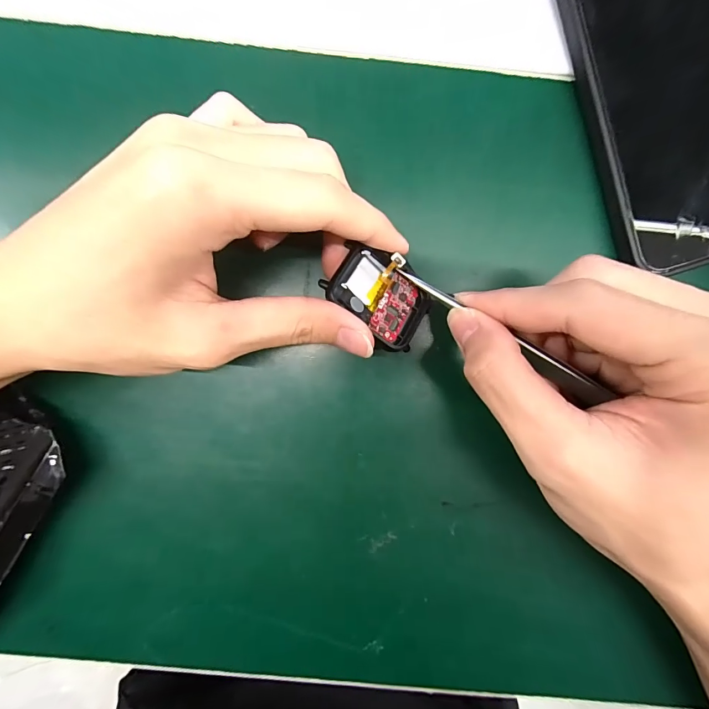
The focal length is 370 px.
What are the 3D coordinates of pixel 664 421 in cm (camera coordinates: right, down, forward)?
(9.4, 2.0, 11.4)

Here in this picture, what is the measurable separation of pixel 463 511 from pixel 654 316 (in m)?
0.120

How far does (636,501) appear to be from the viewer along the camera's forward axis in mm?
118

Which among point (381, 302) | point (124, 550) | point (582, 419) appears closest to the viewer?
point (582, 419)

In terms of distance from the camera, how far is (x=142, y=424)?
0.178 metres

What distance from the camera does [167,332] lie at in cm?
12.5

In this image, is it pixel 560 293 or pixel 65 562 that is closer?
pixel 560 293

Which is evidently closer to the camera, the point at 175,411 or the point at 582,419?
the point at 582,419

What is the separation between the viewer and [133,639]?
18.4cm

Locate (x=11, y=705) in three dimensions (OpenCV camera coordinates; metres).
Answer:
(-0.886, 0.908, 0.963)

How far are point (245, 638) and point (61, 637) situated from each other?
0.299 ft

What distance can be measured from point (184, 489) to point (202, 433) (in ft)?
0.095

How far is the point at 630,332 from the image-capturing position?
11.3 cm

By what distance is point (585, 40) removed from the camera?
16.0cm

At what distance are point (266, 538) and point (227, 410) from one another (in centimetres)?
6.5

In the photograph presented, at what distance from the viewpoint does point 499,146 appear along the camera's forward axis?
0.175 metres

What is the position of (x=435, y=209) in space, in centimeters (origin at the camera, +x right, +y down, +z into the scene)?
(3.9, -7.0, 17.8)

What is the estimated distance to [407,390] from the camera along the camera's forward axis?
18.2cm

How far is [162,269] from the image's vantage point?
0.114m

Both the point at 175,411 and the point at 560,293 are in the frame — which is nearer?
the point at 560,293

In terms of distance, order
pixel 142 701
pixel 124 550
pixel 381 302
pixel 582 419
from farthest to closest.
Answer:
1. pixel 142 701
2. pixel 124 550
3. pixel 381 302
4. pixel 582 419

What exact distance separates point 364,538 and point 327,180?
15.9 cm

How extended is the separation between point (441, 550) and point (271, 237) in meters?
0.168
